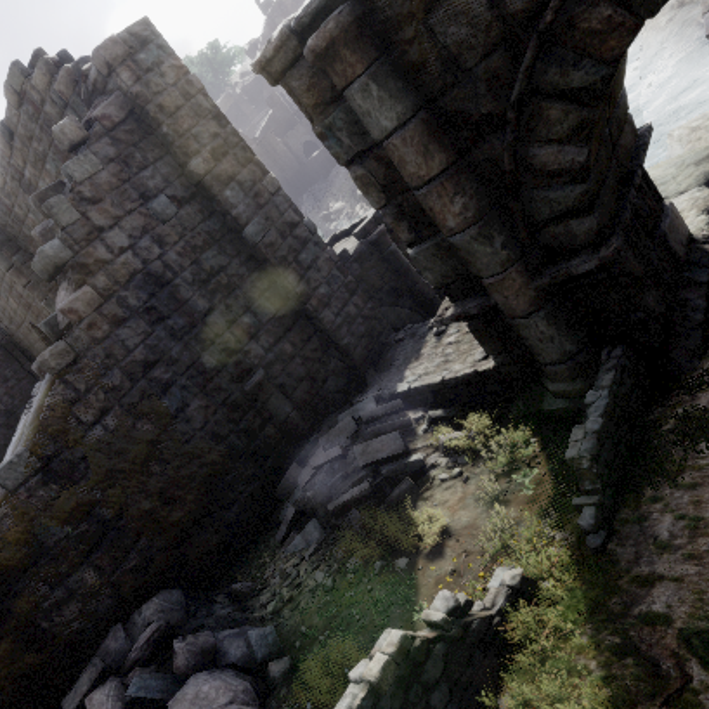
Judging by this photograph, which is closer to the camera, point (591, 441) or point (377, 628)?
point (591, 441)

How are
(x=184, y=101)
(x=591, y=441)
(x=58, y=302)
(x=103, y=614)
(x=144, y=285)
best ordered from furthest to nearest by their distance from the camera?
(x=184, y=101), (x=144, y=285), (x=58, y=302), (x=103, y=614), (x=591, y=441)

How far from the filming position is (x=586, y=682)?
388 cm

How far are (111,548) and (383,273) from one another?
7.65 meters

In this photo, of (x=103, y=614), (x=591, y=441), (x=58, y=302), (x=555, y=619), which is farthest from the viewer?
(x=58, y=302)

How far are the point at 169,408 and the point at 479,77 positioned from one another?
6.28 metres

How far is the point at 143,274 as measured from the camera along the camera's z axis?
878cm

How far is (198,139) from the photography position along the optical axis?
375 inches

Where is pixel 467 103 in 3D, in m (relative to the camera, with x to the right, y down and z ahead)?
(1.07, -2.46, 5.64)

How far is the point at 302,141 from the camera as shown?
168ft

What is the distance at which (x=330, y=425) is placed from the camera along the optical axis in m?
9.91

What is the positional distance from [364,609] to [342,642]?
1.49ft

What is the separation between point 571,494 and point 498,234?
9.12 feet

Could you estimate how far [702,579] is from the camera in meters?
4.16

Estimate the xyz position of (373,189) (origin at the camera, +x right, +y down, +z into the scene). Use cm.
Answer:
(19, -194, 667)

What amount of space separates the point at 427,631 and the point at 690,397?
368cm

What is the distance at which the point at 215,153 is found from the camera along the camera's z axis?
382 inches

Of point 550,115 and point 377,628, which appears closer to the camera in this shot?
point 550,115

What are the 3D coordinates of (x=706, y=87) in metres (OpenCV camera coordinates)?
(12.45, -9.56, 21.62)

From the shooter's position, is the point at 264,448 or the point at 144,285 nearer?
the point at 144,285

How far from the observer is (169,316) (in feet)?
29.3

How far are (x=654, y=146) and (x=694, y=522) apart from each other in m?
19.5

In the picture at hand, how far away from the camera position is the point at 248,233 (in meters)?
9.82
